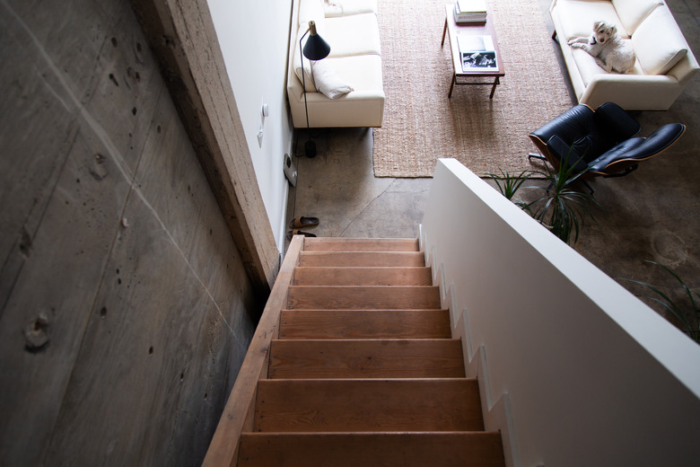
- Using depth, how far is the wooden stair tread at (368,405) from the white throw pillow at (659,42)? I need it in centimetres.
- 411.7 cm
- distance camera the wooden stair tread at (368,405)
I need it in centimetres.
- 212.0 cm
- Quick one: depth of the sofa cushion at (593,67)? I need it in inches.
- 165.2 in
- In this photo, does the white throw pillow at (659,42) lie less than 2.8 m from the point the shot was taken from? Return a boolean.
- false
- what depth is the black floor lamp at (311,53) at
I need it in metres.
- 3.178 m
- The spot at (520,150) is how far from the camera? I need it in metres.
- 4.251 m
